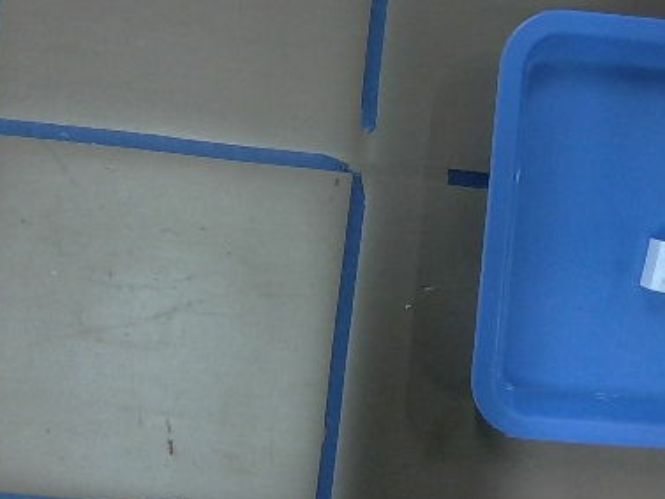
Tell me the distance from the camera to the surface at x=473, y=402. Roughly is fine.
Somewhere near 0.54 meters.
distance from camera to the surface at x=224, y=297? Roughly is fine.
Approximately 0.54 meters.
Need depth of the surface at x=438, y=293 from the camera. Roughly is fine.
It's about 0.53 meters away.
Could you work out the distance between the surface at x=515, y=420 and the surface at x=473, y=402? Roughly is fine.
I get 0.04 meters.
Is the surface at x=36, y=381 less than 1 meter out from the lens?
Yep.
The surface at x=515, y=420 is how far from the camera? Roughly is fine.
Around 0.51 meters.
